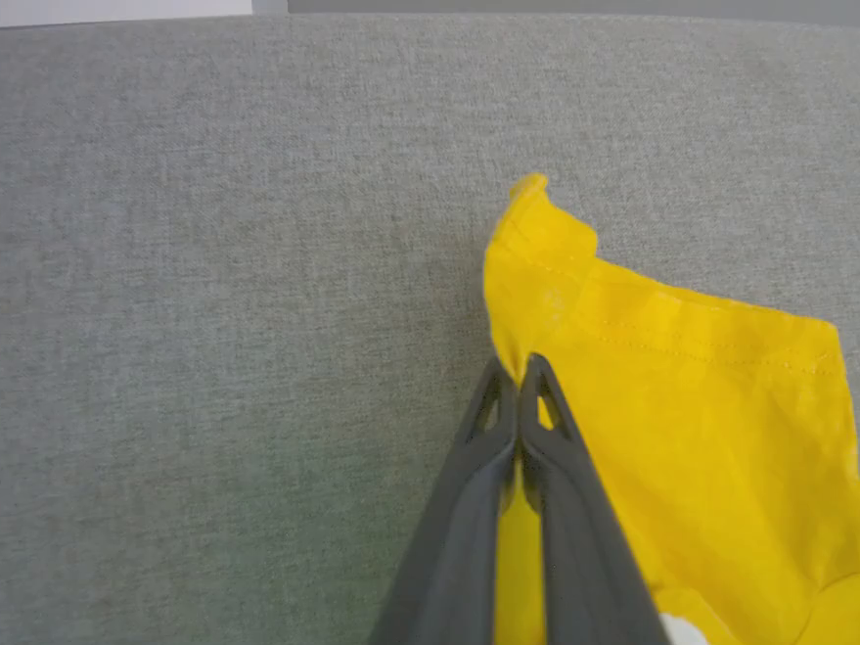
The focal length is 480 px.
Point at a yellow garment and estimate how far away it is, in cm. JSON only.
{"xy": [826, 598], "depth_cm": 14.6}
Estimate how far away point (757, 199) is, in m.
0.153
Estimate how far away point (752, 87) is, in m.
0.162
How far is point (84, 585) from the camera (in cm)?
10.5
